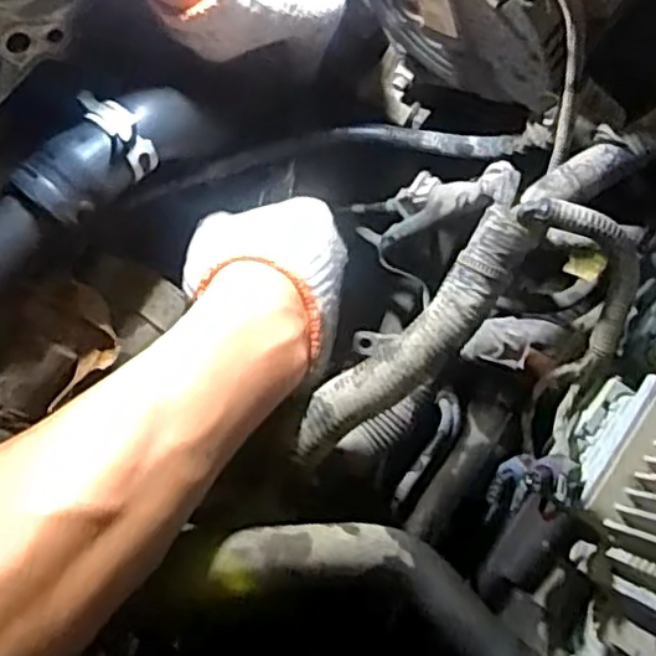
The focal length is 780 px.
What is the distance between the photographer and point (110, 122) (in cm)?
37.7

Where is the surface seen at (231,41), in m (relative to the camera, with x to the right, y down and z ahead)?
(-0.051, -0.153, 0.392)

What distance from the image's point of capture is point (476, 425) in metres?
0.645

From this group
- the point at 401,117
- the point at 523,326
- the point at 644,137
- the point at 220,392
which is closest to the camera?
the point at 220,392

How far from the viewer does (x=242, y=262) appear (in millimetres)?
395

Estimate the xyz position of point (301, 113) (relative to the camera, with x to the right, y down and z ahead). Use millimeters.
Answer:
(-16, -135, 466)

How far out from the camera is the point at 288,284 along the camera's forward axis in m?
0.391

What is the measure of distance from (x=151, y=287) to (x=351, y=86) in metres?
0.178

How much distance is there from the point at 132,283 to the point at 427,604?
0.242 m

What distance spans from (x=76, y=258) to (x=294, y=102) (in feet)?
0.524

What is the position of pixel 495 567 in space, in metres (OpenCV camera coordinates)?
(0.098, 0.136, 0.479)

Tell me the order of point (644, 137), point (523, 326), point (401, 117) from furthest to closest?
point (401, 117)
point (523, 326)
point (644, 137)

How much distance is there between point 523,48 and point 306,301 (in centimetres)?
16.4

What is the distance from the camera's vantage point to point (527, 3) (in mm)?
319

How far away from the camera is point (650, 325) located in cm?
39.5

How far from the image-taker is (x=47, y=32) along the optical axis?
0.372m

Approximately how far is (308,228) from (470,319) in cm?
11.1

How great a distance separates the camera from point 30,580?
24.9cm

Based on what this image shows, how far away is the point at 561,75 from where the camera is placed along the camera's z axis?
1.144ft

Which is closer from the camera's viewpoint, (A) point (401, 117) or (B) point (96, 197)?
(B) point (96, 197)

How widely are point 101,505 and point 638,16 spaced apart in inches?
17.90

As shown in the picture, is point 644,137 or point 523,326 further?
point 523,326
